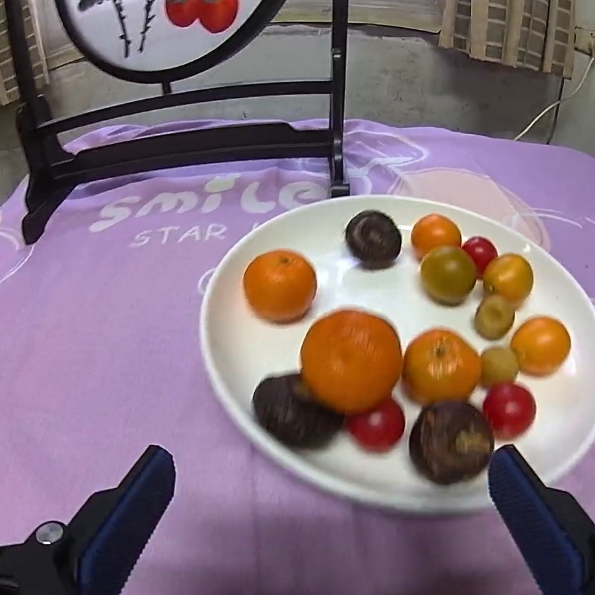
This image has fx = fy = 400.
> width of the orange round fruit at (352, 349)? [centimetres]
4.3 centimetres
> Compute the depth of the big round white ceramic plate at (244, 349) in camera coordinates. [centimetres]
22.5 centimetres
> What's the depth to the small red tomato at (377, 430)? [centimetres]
18.0 centimetres
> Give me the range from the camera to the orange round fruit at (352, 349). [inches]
6.4 inches
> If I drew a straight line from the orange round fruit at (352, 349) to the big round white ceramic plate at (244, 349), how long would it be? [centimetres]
8.6 centimetres
